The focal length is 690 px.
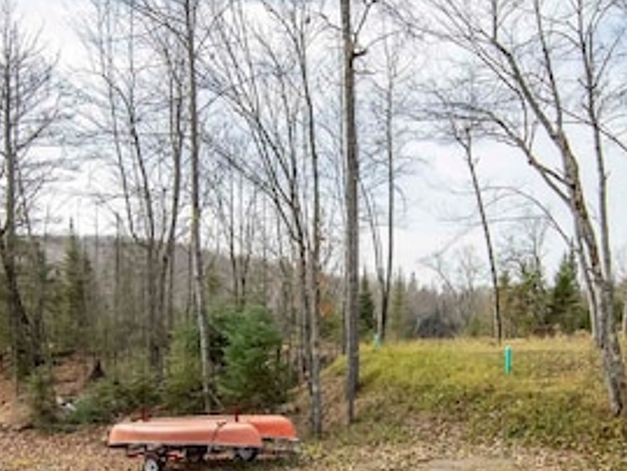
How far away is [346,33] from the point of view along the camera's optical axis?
1294cm

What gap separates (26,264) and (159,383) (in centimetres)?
1215

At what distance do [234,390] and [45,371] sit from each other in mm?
4779

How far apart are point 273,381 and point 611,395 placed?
28.3 ft

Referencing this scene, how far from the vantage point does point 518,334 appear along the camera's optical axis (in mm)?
30309

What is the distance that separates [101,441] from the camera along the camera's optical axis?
15.6 metres

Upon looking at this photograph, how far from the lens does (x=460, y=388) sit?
1388 cm

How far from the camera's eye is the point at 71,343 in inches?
1163

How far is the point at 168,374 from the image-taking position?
17.6 metres

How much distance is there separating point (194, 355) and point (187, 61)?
22.8ft

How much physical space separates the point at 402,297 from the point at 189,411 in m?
22.2

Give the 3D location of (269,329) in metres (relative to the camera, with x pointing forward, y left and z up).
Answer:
(16.52, 0.87, -2.10)

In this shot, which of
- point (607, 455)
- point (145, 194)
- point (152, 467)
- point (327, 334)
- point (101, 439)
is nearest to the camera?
point (607, 455)

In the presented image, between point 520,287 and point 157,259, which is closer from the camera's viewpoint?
point 157,259

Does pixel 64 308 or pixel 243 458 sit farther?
pixel 64 308

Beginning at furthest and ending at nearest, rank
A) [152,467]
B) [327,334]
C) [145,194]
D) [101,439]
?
1. [327,334]
2. [145,194]
3. [101,439]
4. [152,467]

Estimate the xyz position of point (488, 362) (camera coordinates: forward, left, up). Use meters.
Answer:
(15.44, -3.98, -2.85)

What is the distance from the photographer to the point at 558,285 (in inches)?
1195

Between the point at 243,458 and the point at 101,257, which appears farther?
the point at 101,257

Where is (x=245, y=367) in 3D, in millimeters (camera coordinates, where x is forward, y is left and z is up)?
(16408, 1361, -2891)

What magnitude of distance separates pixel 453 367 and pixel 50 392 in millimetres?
9315

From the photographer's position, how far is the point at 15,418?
59.4ft

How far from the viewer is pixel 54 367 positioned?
28.1m
